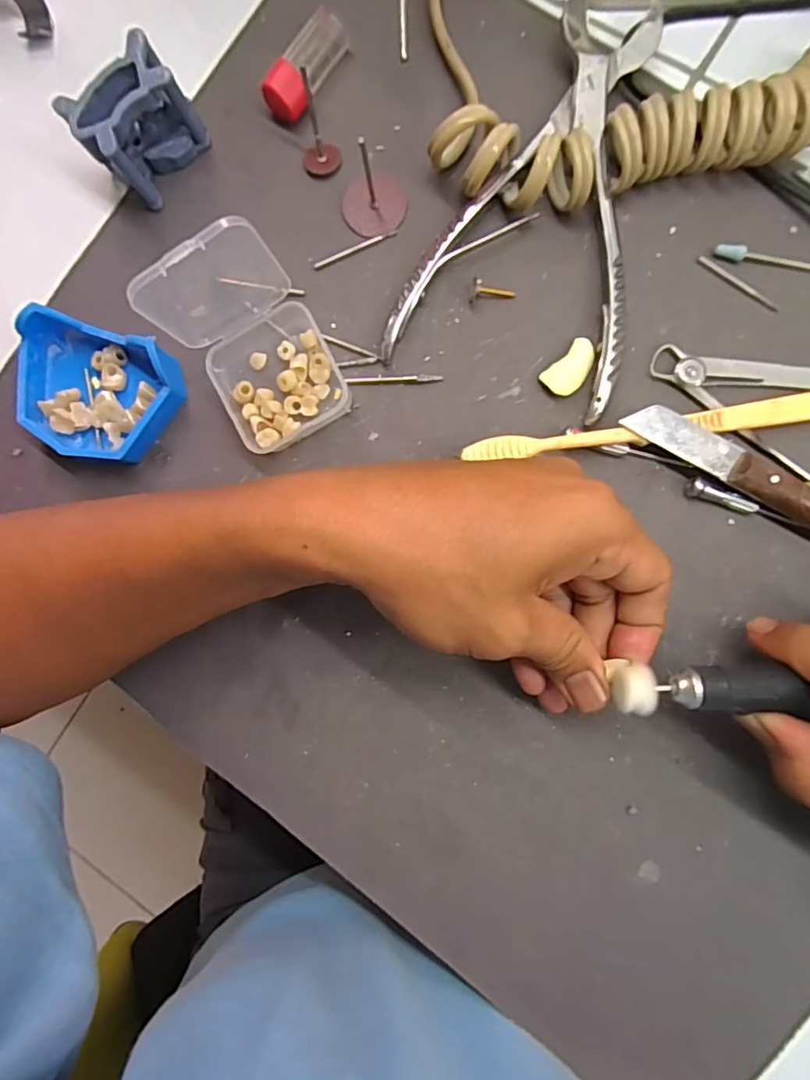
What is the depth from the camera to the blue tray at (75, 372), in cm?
27.6
